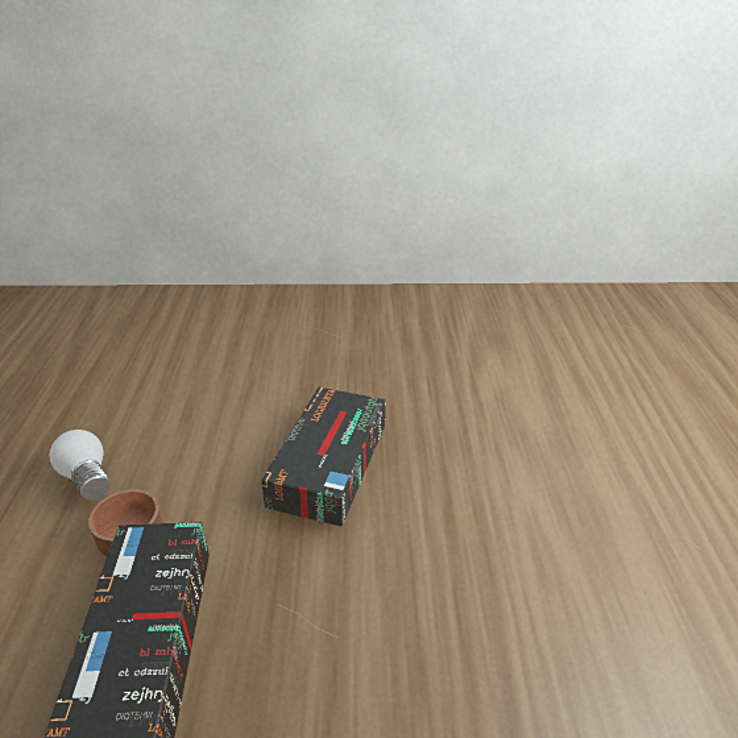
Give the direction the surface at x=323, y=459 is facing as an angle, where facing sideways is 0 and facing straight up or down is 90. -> 90 deg.
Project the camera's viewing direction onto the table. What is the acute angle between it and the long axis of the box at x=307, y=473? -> 17 deg.
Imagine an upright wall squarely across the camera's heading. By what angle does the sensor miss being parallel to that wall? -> 35 deg.
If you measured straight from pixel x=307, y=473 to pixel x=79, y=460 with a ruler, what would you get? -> 13 cm.
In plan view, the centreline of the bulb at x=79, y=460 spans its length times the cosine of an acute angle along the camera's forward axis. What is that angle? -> 37 deg.
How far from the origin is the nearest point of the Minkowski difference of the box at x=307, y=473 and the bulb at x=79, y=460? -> 9 cm.
